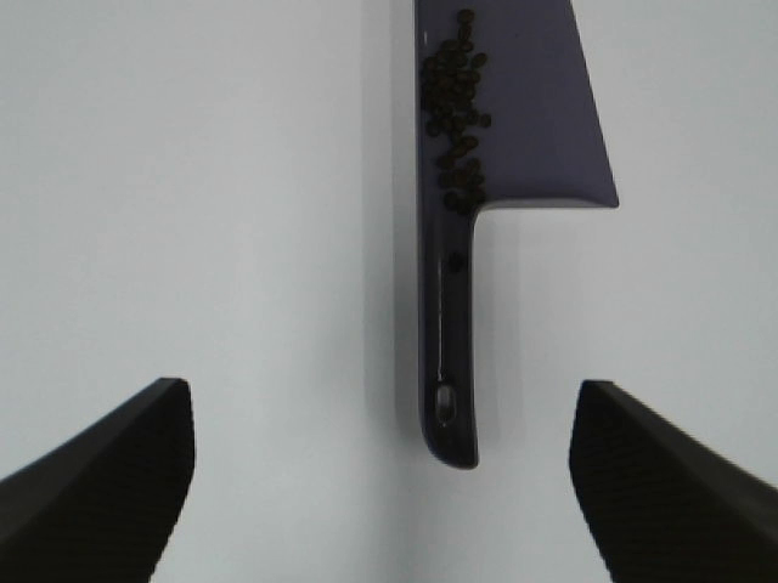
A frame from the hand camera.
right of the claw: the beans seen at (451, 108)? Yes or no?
yes
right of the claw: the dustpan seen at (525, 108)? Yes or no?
yes
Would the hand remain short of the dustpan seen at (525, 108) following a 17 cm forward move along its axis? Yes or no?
yes
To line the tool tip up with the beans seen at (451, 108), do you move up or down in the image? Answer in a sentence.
To be aimed dead at the beans seen at (451, 108), I should move in my camera view up.
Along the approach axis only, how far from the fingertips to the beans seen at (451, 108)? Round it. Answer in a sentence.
The axial distance from the jaws to the beans seen at (451, 108) is 29 cm.
